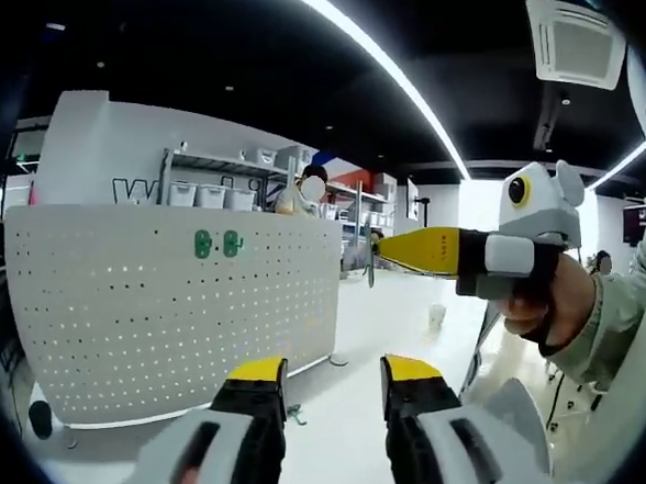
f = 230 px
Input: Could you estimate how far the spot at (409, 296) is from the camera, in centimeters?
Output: 122.6 cm.
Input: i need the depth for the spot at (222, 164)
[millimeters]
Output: 2354 mm.
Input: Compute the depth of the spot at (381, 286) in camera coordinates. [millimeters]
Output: 1468 mm.
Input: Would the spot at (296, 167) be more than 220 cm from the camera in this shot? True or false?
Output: True.
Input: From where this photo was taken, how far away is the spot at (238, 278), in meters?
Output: 0.380 m.
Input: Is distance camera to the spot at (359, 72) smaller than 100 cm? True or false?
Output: False.
